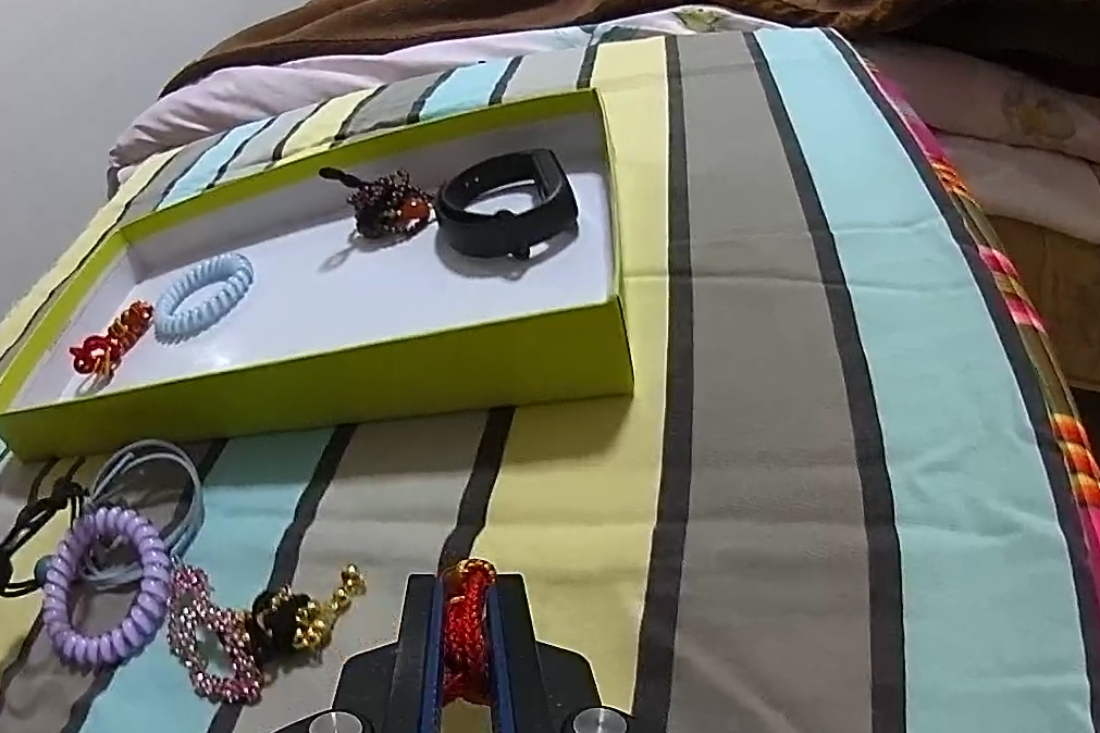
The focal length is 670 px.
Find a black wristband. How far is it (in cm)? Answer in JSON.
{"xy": [502, 231], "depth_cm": 23.4}
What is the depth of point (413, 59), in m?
0.58
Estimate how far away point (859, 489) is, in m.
0.14
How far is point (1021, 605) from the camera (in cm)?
10.3
